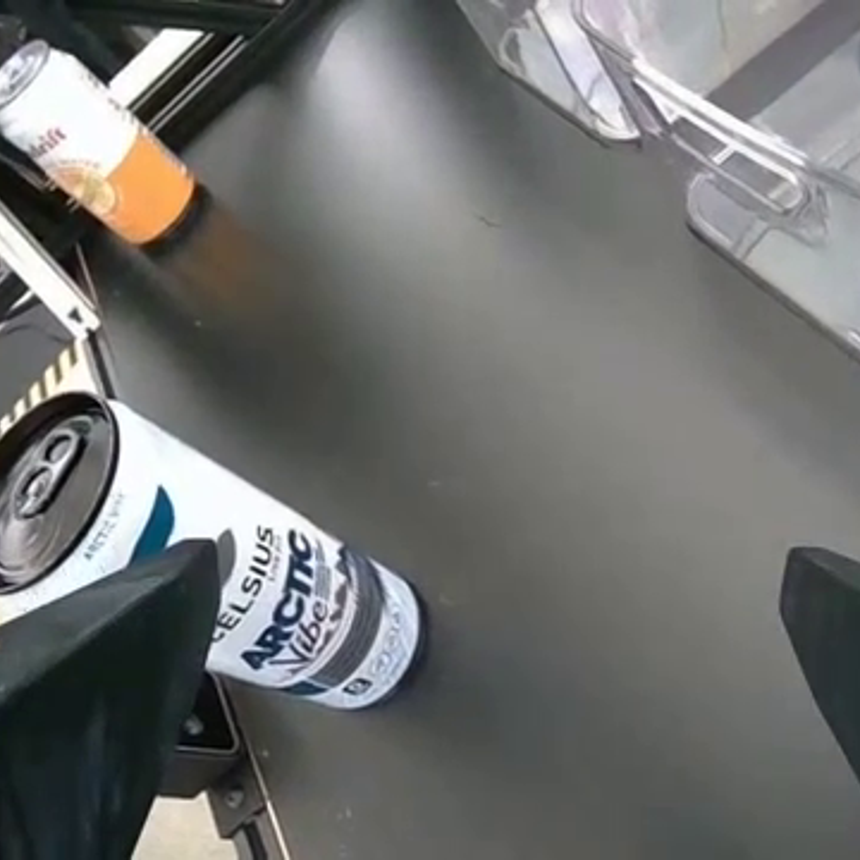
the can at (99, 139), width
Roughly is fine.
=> about 7 cm
